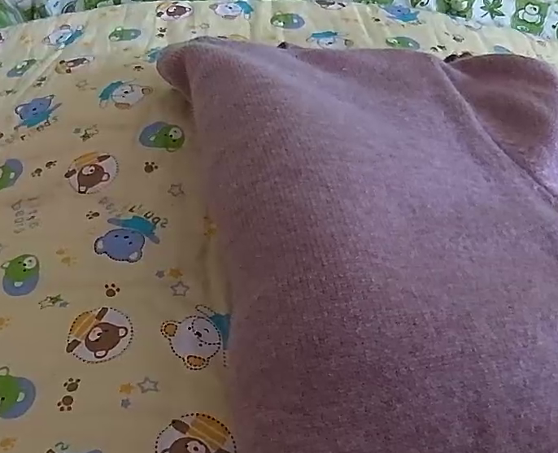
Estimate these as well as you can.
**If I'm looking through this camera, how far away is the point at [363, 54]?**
about 30.3 centimeters

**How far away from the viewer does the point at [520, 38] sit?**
about 41.3 centimeters

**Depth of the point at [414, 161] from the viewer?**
about 21.2 centimeters

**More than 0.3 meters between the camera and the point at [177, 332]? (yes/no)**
no

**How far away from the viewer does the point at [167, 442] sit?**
about 17.7 centimeters

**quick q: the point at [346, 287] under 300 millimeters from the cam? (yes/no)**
yes

